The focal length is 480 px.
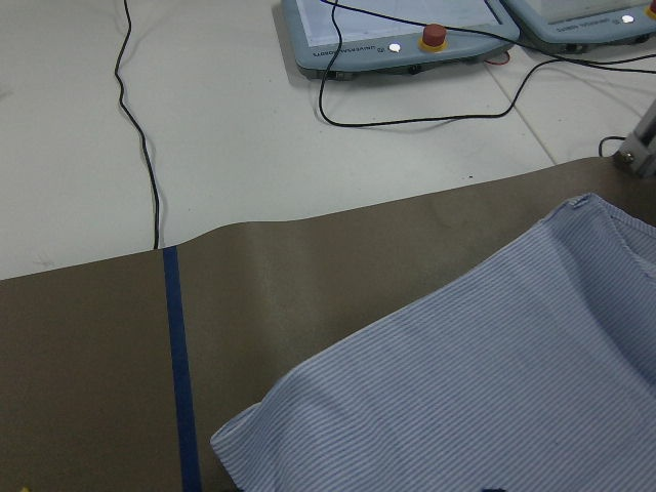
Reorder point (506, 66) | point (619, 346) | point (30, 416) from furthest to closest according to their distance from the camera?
point (506, 66), point (619, 346), point (30, 416)

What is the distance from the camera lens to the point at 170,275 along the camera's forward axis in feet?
1.09

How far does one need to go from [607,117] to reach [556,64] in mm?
110

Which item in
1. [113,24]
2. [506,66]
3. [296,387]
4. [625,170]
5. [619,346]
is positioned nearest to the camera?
[296,387]

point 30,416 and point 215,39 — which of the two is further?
point 215,39

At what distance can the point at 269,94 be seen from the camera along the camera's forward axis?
60.6cm

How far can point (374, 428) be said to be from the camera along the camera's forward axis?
0.26 metres

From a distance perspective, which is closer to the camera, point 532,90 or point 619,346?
point 619,346

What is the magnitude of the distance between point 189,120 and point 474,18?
15.81 inches

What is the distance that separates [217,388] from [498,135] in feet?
1.46

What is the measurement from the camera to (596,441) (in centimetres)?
27.1

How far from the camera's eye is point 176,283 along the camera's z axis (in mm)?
328

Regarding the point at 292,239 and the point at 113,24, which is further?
the point at 113,24

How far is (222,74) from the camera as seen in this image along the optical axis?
628mm

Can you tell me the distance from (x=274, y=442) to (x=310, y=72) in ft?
1.66

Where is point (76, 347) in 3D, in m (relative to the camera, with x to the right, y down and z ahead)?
(-0.160, 0.063, 0.303)

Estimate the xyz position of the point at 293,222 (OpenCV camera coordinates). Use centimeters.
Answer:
(-2.6, -1.9, 35.6)

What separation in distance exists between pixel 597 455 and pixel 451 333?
4.04 inches

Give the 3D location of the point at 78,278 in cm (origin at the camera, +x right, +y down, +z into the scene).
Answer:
(-17.4, 2.0, 33.0)

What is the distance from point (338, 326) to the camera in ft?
1.02

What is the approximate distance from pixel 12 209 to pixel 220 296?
320 mm

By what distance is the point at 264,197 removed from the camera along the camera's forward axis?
0.51 m

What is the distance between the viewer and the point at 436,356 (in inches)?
11.49
